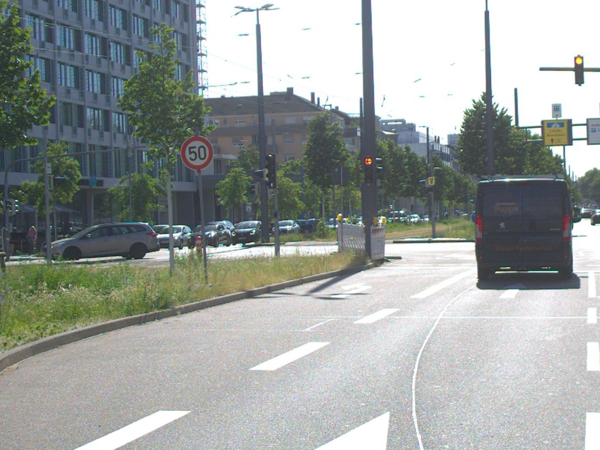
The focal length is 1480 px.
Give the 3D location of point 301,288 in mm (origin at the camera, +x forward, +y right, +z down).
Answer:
(28775, 33, 1227)

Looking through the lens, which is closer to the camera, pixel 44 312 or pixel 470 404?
pixel 470 404

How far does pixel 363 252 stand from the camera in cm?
4095

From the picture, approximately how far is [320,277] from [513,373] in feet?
58.4

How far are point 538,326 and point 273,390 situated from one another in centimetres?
748

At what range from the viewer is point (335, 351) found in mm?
16039

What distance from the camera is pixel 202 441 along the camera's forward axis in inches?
388

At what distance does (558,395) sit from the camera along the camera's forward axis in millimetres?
12161

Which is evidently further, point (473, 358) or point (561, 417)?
point (473, 358)

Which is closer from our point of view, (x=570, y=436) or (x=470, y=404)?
(x=570, y=436)

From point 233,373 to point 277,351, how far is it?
218cm

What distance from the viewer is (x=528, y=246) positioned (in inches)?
1232

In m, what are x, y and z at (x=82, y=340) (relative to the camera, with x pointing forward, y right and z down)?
(17.10, -2.52, 1.33)

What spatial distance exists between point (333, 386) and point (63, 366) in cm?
320

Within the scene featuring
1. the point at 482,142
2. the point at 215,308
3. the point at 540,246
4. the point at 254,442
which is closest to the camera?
the point at 254,442

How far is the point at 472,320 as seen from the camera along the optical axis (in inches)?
806

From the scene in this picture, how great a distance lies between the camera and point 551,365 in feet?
47.7

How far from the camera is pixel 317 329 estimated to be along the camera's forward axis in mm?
19041

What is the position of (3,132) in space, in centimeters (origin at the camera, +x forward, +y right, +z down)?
(2333, -468, -145)

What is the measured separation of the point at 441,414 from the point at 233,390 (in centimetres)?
227

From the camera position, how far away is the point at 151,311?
20.9m

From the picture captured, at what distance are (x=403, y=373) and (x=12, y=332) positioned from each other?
5.95 m

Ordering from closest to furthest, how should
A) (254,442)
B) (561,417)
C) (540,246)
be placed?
(254,442), (561,417), (540,246)
